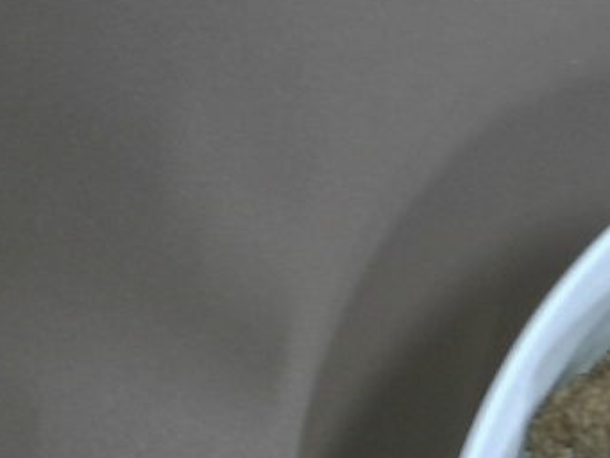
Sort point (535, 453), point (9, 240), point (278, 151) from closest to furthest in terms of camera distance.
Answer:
point (9, 240) → point (278, 151) → point (535, 453)

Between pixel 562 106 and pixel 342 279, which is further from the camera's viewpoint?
pixel 562 106

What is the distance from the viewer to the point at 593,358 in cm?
21.6

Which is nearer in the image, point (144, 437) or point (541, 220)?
point (144, 437)

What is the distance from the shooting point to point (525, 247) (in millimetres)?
215

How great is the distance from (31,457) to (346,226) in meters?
0.079

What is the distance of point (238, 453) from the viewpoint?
0.604ft

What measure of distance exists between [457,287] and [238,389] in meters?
0.061

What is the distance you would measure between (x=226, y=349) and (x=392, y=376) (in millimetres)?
45

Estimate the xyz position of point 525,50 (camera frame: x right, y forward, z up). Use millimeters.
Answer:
(55, 207, 45)

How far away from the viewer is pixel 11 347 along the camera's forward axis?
0.525 ft

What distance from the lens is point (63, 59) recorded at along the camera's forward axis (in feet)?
0.518

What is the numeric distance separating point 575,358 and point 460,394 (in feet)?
0.102

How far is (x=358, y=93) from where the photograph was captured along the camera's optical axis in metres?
0.187

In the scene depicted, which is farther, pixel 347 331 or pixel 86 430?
pixel 347 331

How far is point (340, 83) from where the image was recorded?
18.4 cm

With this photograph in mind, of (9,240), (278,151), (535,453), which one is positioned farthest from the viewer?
(535,453)

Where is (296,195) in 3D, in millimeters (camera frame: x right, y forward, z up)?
(-2, 182, 7)

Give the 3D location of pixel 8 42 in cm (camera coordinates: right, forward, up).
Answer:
(-5.1, 15.4, 3.2)

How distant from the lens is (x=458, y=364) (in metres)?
0.210

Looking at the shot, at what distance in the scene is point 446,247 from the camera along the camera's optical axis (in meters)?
0.203

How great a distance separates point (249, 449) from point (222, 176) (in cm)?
6.1

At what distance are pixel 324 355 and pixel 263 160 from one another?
47 mm
